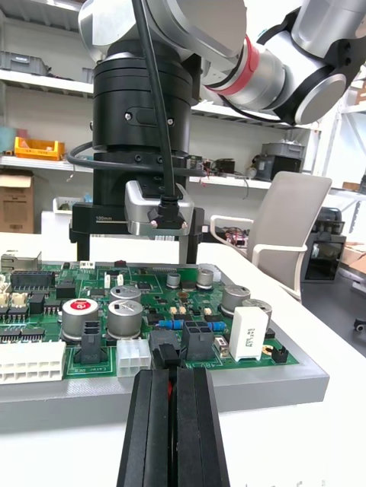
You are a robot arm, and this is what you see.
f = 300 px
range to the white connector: 0.139m
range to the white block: 0.156m
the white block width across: 0.017m
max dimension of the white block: 0.029m
